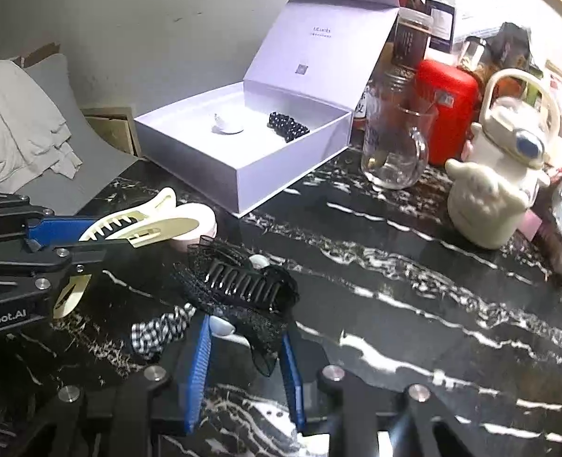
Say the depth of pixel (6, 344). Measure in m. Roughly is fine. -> Depth: 0.16 m.
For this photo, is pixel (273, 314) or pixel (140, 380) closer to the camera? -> Pixel (140, 380).
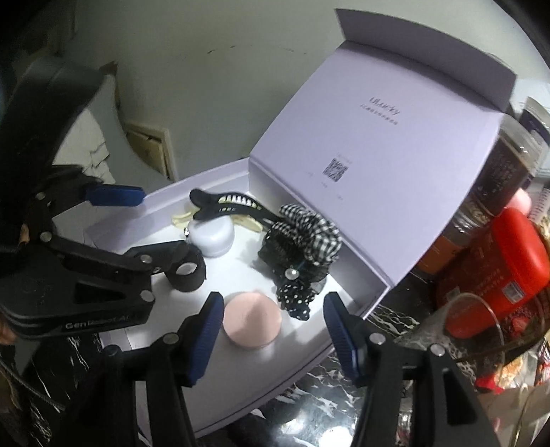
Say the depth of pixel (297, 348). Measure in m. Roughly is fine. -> Depth: 0.18 m.
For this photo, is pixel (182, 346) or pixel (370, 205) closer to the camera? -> Pixel (182, 346).
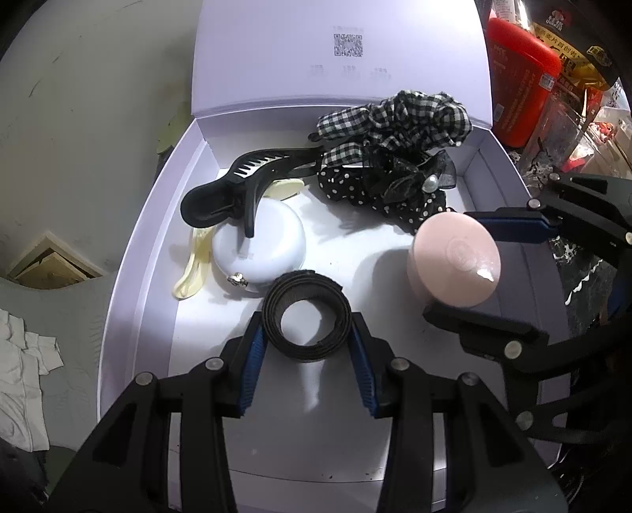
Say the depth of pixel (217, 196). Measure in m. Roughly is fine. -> Depth: 0.10 m.
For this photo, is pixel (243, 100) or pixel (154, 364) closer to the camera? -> Pixel (154, 364).
